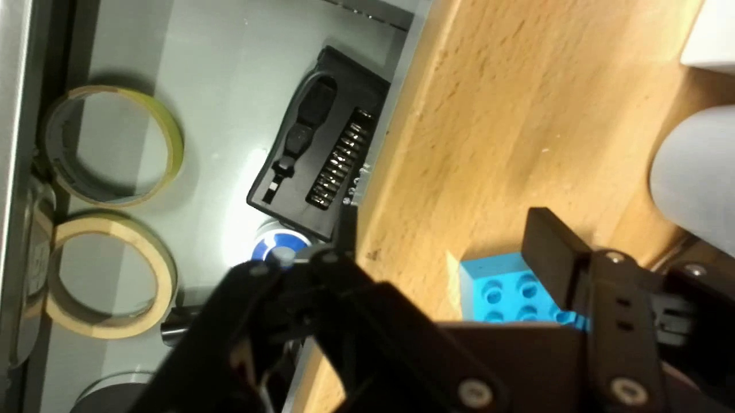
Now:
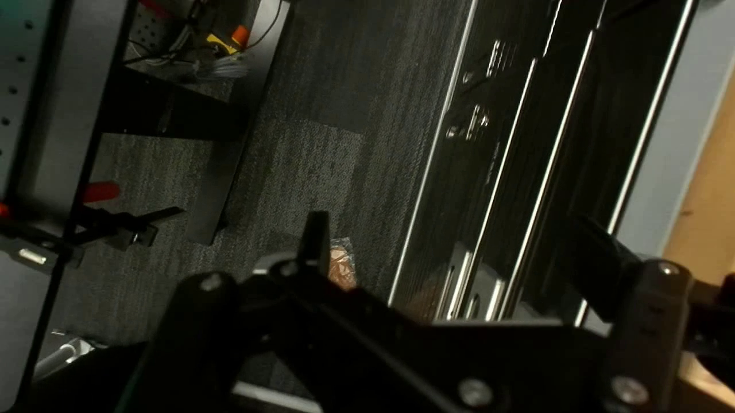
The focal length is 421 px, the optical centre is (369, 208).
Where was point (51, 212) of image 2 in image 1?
out of view
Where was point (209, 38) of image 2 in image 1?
out of view
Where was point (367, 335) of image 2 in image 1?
on the gripper
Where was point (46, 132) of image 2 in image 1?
out of view
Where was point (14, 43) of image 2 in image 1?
out of view
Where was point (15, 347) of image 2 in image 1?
out of view
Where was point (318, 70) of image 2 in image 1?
out of view
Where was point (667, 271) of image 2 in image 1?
on the gripper
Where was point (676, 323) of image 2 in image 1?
on the gripper
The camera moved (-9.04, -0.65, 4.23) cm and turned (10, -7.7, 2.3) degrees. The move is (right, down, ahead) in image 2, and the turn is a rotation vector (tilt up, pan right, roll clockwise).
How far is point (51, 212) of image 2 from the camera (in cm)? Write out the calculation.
In image 1: out of view, so can't triangulate
Estimated depth ≈ 35.3 cm
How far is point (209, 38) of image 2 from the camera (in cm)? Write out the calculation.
In image 1: out of view, so can't triangulate
Estimated depth ≈ 91.5 cm
